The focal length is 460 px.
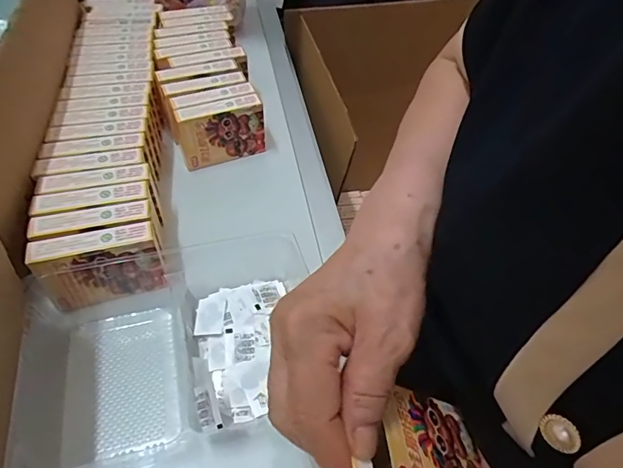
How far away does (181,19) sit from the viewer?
585mm

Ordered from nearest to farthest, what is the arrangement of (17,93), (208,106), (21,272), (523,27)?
(523,27), (21,272), (17,93), (208,106)

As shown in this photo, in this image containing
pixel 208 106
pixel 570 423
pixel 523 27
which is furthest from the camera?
pixel 208 106

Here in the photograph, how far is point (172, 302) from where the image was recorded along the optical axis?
0.385 m

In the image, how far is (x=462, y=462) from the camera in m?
0.258

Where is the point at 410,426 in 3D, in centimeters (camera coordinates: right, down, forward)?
(5.3, 10.2, 24.3)

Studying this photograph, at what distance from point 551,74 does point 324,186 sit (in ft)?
2.452

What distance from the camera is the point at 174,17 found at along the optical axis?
0.589 m

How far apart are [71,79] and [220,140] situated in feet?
0.551

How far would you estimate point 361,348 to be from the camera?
0.211m

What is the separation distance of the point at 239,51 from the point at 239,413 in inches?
16.40

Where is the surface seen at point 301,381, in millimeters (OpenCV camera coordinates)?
(-5, 66, 204)

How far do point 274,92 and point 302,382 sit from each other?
653 millimetres

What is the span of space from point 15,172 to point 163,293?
16.0 centimetres

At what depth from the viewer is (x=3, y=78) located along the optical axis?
0.380 m

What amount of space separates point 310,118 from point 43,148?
1.804 ft

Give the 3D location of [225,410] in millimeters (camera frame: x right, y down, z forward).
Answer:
(-62, 127, 328)

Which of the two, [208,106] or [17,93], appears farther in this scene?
[208,106]

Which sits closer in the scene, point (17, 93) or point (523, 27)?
point (523, 27)

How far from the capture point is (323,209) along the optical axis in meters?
0.982

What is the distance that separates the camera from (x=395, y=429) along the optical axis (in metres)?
0.233

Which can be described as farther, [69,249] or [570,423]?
[69,249]

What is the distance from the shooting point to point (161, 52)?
0.539 meters
